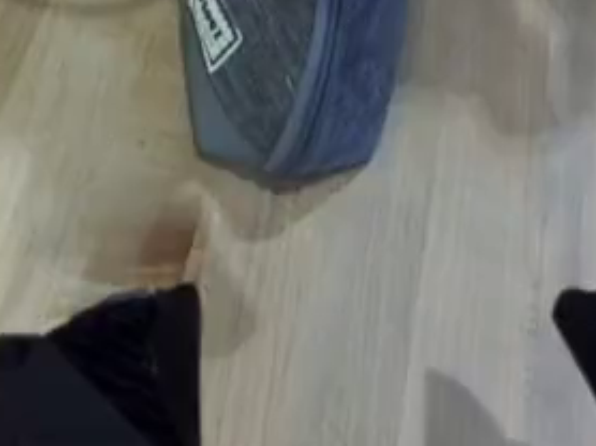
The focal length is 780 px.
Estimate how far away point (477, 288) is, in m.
0.312
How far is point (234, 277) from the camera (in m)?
0.305
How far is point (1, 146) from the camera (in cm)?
31.8
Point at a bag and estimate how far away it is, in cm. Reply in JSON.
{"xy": [286, 24], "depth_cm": 26.9}
